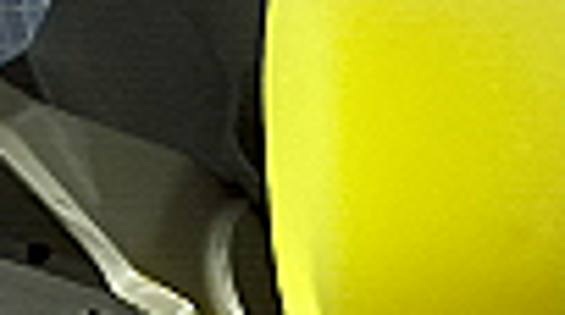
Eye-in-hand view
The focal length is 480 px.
Find the depth of the surface at (58, 234). Roughly is fine. Reply in plain English.
Answer:
Relative to the camera, the surface at (58, 234) sits at a depth of 193 mm.
Let me check the distance from the surface at (58, 234) to the surface at (130, 295). Roughly is fine. Reply in plain English.
Answer:
Going straight from the surface at (58, 234) to the surface at (130, 295) covers 37 mm.
Check which of the surface at (185, 279) and the surface at (196, 91) is farther from the camera. Reply in plain English.
Answer:
Looking at the surface at (185, 279) and the surface at (196, 91), the one further back is the surface at (196, 91).
Has the surface at (130, 295) got more than 90 mm of space between it and the camera? (yes/no)
Answer:
yes
Can you tell how far the surface at (180, 96) is from the camera? Roughly is fine. Reply in plain English.
Answer:
Measured from the camera, the surface at (180, 96) is 329 mm away.
Distance of the surface at (185, 279) relative to the surface at (47, 124)? Roughly is fine. Reply in plain English.
Answer:
From the surface at (47, 124) to the surface at (185, 279) it is 94 mm.
Estimate depth: the surface at (47, 124). Roughly is fine. Reply in plain English.
Answer:
The surface at (47, 124) has a depth from the camera of 221 mm.
What's the distance between the surface at (180, 96) and the surface at (196, 91)? Roughly is fine. Reply in plain English.
Answer:
Measured point to point, the surface at (180, 96) and the surface at (196, 91) are 17 mm apart.
